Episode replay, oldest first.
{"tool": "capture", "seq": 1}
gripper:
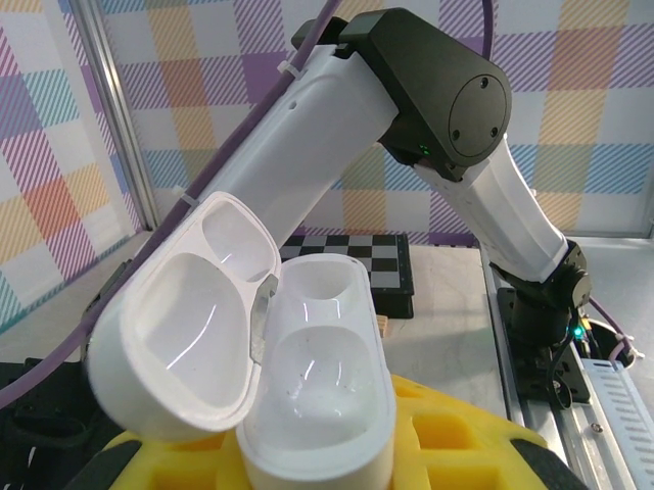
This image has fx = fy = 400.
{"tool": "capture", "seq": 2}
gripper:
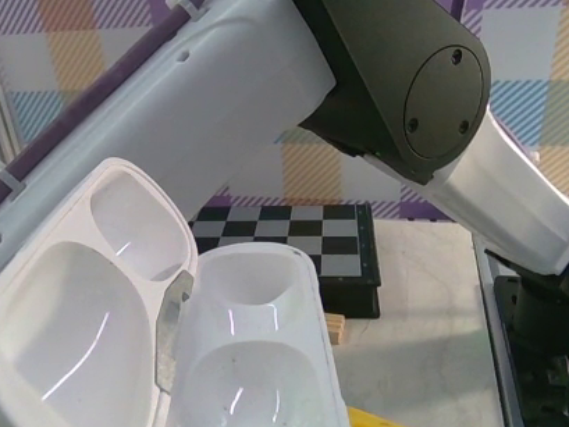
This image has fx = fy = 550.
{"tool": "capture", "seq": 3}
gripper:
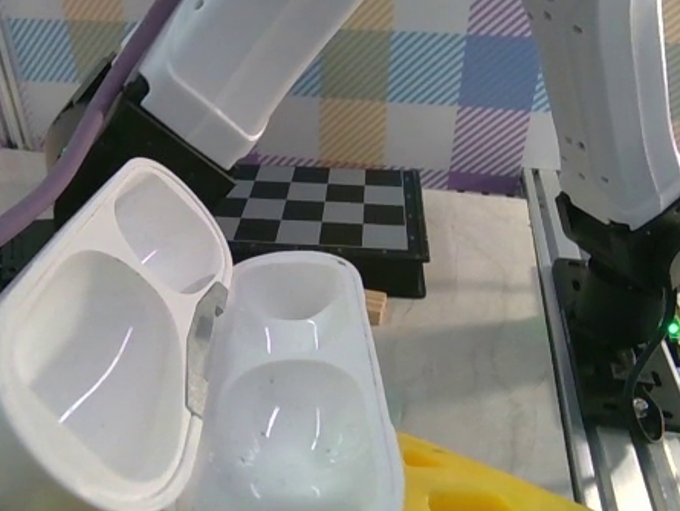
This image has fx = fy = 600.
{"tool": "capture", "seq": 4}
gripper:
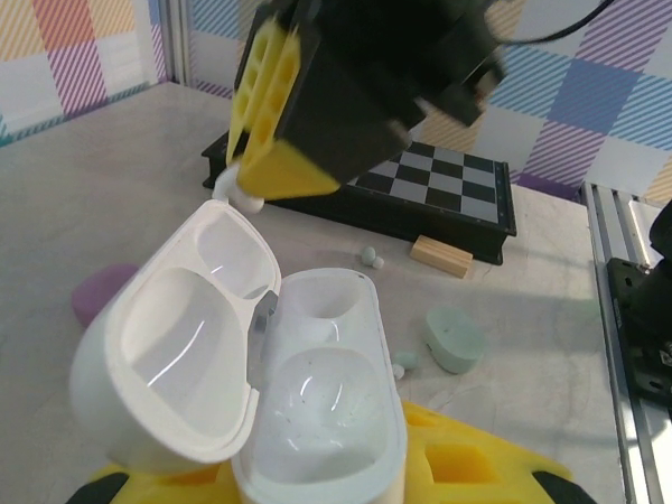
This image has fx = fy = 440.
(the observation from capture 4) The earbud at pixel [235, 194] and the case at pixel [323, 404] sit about 0.139 m from each other.
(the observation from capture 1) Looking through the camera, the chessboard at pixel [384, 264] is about 0.613 m away.
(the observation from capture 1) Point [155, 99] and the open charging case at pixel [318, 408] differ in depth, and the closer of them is the open charging case at pixel [318, 408].
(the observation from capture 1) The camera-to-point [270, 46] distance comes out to 0.720 m.
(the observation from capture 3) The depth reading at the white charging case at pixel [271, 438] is 0.059 m.
